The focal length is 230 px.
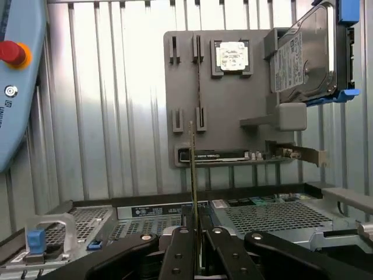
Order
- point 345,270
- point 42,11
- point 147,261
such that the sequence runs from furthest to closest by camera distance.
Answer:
point 42,11 → point 147,261 → point 345,270

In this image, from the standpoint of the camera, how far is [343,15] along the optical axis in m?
0.217

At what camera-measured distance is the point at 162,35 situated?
366mm

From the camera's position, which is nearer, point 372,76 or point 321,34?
point 321,34

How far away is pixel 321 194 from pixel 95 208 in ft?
1.121

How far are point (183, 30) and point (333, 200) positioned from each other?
0.337m

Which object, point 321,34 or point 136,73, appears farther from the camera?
point 136,73

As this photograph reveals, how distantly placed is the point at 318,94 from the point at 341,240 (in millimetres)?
156

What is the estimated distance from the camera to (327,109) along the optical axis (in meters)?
0.388

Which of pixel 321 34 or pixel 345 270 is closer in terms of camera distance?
pixel 345 270

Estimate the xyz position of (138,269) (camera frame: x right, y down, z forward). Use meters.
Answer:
(-0.020, 0.053, 0.096)

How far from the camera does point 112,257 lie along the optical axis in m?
0.084

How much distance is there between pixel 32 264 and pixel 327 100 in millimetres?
330

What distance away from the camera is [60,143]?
363 mm

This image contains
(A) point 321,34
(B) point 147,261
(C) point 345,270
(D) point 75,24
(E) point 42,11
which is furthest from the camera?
(D) point 75,24

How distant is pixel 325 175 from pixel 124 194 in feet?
1.118

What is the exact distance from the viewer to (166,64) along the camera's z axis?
36.1 centimetres

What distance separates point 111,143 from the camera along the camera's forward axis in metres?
0.368

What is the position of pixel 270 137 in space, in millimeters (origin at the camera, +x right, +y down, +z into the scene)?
(137, -8, 373)

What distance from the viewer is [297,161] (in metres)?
0.388

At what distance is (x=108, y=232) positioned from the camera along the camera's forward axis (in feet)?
0.971

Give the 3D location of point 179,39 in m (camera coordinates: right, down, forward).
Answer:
(-0.010, -0.162, 0.358)

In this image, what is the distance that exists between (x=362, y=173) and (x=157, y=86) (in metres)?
0.381
